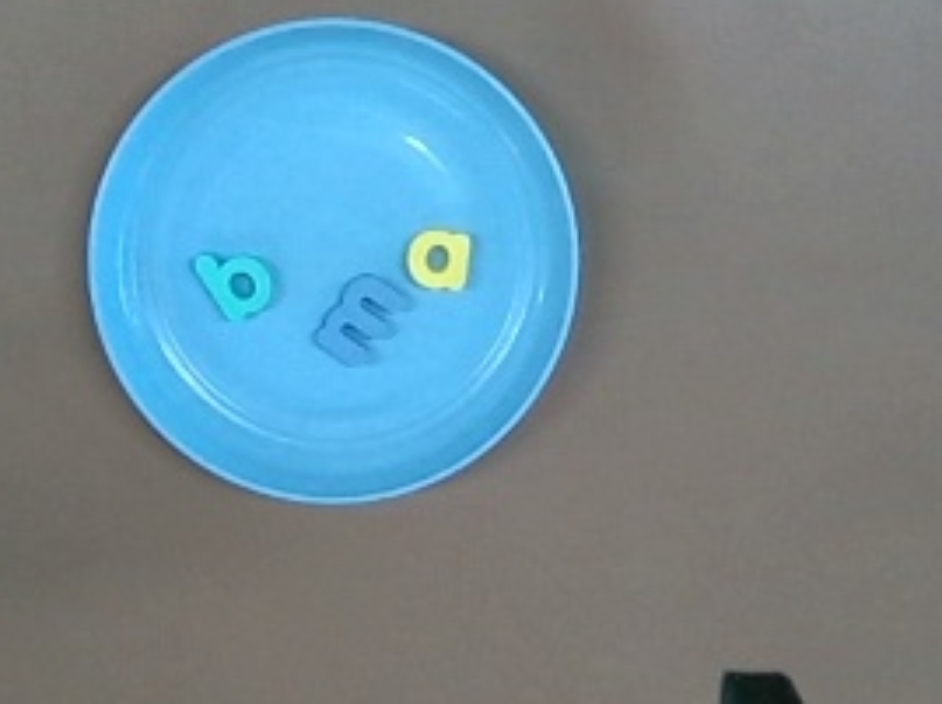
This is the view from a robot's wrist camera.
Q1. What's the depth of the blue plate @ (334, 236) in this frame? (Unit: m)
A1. 0.568 metres

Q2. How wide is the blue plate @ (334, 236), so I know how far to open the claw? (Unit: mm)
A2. 199 millimetres

